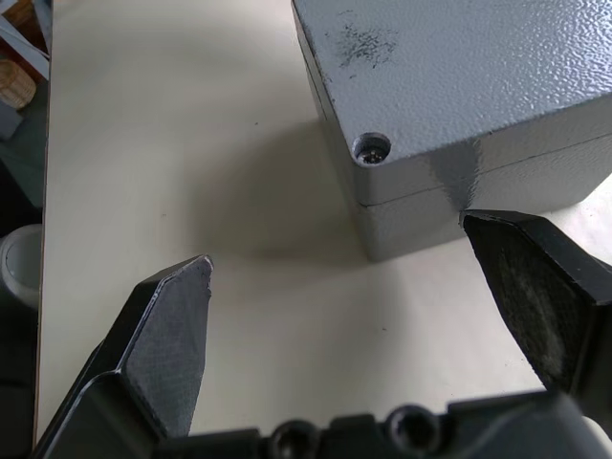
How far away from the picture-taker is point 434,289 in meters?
0.11

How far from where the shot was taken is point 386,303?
0.11 metres

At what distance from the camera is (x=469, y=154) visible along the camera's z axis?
0.07m

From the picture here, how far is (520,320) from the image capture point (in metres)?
0.08

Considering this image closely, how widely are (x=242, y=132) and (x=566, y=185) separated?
11.4 centimetres

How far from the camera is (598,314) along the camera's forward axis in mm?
57

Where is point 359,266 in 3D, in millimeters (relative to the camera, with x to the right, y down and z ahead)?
(17, 12, 119)

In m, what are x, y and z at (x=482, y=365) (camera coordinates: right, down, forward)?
(0.048, 0.037, 0.100)

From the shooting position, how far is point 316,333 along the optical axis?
11.3cm

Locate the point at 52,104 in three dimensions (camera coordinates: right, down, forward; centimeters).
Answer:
(-12.8, -6.2, 18.3)

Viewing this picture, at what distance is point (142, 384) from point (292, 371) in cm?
5.3

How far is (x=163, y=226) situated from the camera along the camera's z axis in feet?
0.46

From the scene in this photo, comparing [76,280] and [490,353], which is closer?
[490,353]

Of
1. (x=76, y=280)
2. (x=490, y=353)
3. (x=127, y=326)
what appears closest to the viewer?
(x=127, y=326)

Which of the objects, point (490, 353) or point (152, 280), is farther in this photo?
point (490, 353)

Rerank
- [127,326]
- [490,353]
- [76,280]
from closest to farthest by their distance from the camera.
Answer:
[127,326], [490,353], [76,280]

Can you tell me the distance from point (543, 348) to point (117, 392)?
79mm

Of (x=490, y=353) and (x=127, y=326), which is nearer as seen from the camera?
(x=127, y=326)

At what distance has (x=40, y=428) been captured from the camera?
11.3 cm

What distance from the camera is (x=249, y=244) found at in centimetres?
12.9

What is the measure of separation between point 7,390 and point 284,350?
0.290 feet

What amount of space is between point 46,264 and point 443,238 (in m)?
0.14
